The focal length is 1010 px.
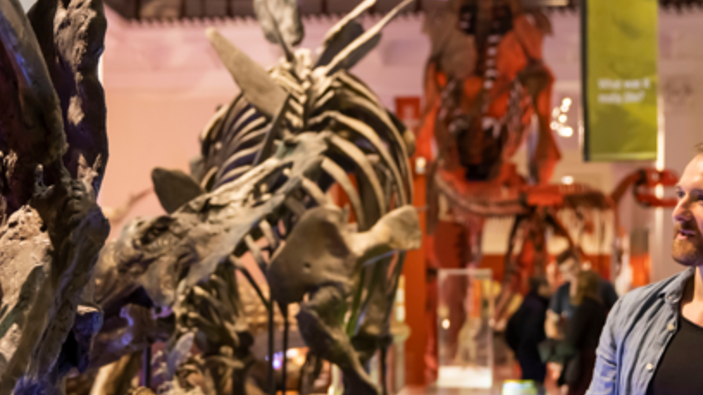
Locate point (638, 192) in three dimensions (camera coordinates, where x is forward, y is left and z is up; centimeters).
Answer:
(1619, -446, 7)

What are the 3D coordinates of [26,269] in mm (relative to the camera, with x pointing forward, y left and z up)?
(1835, 606, -134)

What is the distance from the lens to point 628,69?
24.8 feet

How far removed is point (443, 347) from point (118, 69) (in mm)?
9471

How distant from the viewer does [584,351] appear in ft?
26.7

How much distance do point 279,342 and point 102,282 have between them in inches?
243

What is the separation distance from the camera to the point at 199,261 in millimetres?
3919

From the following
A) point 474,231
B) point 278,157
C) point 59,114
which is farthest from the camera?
point 474,231

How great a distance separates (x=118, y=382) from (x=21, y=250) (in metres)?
3.40

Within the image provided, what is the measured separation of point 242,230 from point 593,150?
3.88 meters

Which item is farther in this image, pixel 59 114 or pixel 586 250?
pixel 586 250

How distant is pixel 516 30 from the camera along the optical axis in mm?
11403

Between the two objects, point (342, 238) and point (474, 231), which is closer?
point (342, 238)

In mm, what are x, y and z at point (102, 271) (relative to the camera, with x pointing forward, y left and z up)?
(3496, 880, -261)

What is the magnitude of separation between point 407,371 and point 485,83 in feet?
12.3

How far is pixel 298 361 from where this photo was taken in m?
10.1

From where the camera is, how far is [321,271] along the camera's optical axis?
5.66m

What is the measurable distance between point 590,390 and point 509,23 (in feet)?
29.9

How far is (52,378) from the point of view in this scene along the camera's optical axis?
1969 mm

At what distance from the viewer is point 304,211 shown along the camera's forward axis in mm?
5963

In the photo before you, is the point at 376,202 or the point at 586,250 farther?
the point at 586,250

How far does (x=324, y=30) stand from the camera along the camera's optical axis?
16.4m

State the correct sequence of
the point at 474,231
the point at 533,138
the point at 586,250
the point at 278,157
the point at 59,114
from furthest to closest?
the point at 586,250 > the point at 474,231 > the point at 533,138 > the point at 278,157 > the point at 59,114
